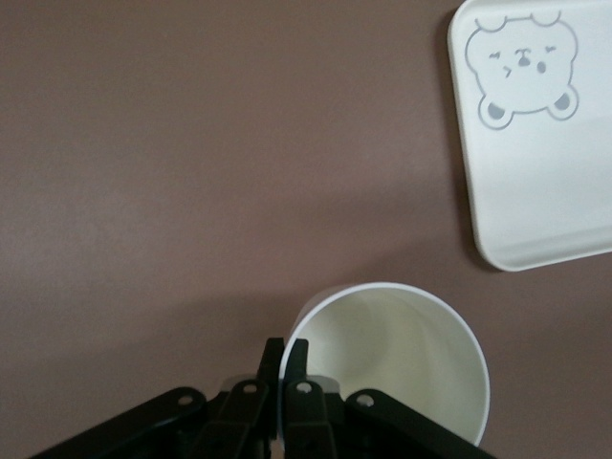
The nearer to the camera, of the surface at (455, 148) and the surface at (85, 141), is the surface at (85, 141).
The camera sees the surface at (448, 20) at a depth of 297 millimetres.
From the viewpoint of this photo, the surface at (128, 306) is 270 millimetres away.
Out of the surface at (518, 110) and the surface at (130, 153), closest to the camera is the surface at (130, 153).
The surface at (494, 213) appears at a camera distance of 305 millimetres.
